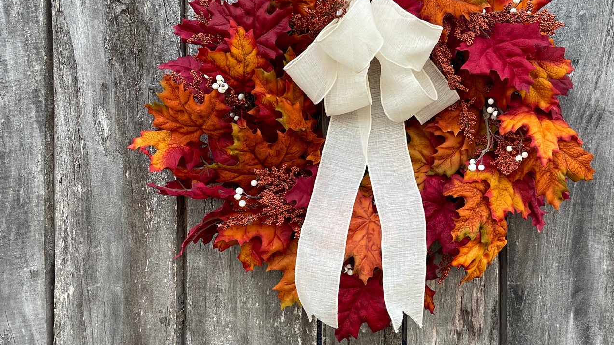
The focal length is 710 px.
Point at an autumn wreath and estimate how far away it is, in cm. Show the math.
Position in the image: (283, 138)
Opposite edges: (149, 108), (571, 86)
Apparent size = sqrt((571 - 149)^2 + (108 - 86)^2) = 423 px
Real size: about 54.5 cm
Distance = focal length * real size / apparent size = 710 * 54.5 / 423 = 91.5 cm
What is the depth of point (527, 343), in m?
1.02
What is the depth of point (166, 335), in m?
1.05
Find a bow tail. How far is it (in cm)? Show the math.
Position in the image: (396, 213)
Opposite edges: (374, 62), (419, 324)
Apparent size = sqrt((419 - 374)^2 + (324 - 62)^2) = 266 px
Real size: about 34.9 cm
Distance = focal length * real size / apparent size = 710 * 34.9 / 266 = 93.2 cm
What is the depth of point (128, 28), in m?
1.04
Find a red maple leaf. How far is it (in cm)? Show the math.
Position in the image: (506, 52)
Opposite edges: (463, 65), (547, 42)
Apparent size = sqrt((547 - 463)^2 + (65 - 42)^2) = 87 px
Real size: about 10.9 cm
Distance = focal length * real size / apparent size = 710 * 10.9 / 87 = 89.0 cm
